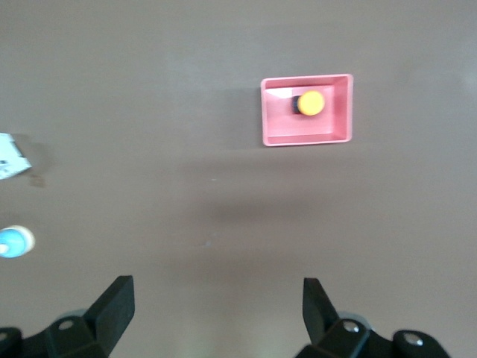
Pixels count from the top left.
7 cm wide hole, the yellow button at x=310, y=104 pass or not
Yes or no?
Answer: Yes.
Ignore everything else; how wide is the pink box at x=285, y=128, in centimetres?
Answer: 15
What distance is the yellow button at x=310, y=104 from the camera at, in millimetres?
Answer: 458
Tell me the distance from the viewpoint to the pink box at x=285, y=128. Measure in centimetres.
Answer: 54
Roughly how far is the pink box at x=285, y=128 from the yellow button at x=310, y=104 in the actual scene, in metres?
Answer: 0.09
